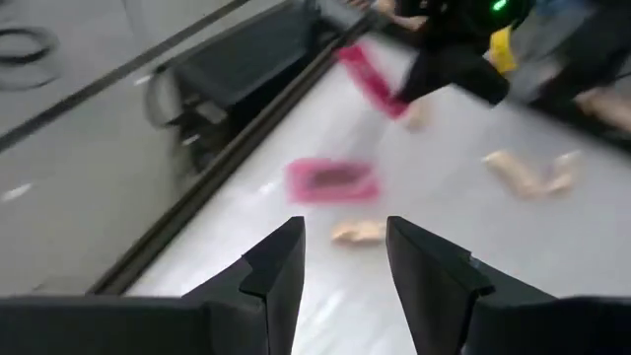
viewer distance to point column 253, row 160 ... 15 inches
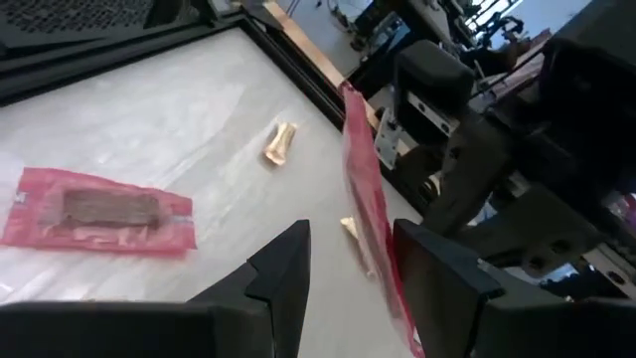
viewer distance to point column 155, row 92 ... 12 inches
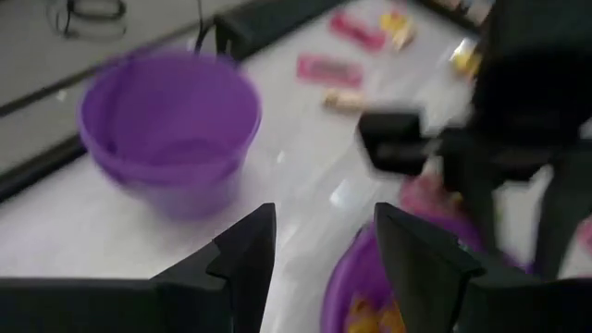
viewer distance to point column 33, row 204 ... 12 inches
